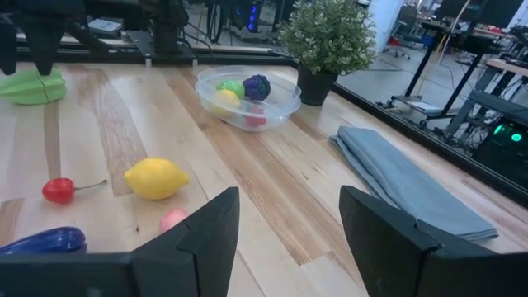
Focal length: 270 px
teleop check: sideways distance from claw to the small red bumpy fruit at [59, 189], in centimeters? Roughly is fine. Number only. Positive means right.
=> -20
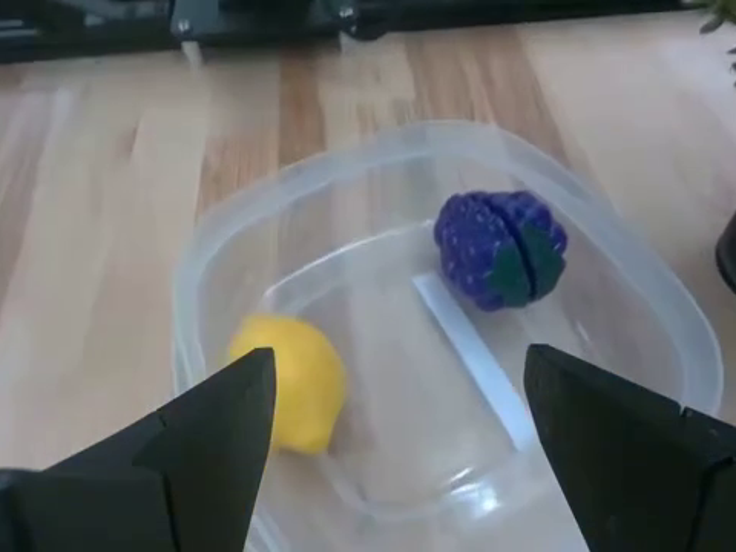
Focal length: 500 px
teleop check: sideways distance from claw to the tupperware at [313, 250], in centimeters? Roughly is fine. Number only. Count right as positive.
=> -3
